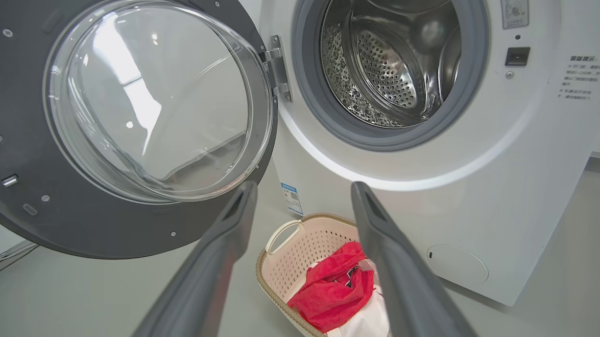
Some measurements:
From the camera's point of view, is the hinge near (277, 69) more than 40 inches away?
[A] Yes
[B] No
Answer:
B
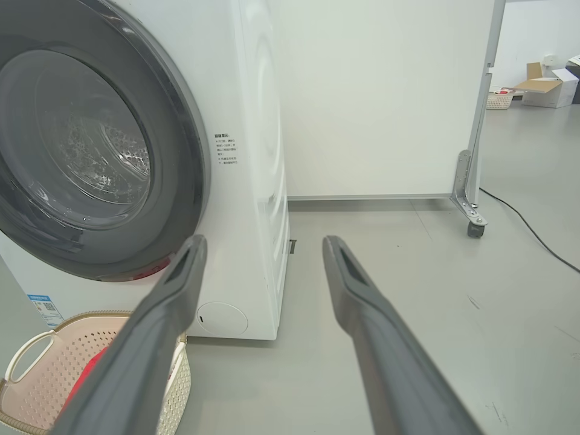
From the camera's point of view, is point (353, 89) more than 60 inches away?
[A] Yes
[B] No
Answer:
B
